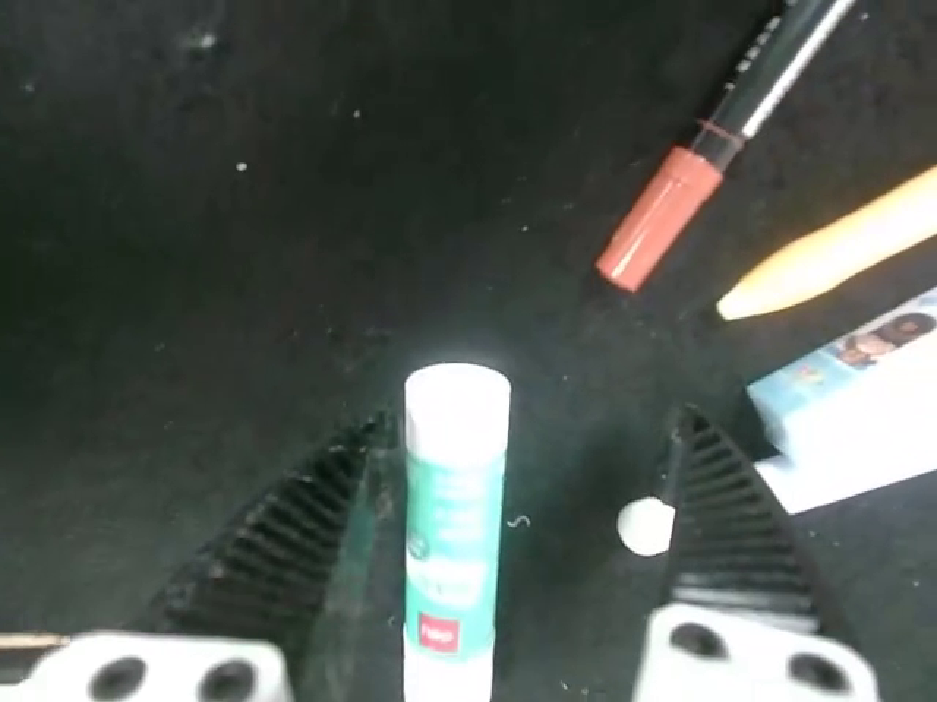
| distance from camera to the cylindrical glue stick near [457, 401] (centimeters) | 11 |
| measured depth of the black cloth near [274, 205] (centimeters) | 12 |
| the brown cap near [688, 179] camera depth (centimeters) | 12 |
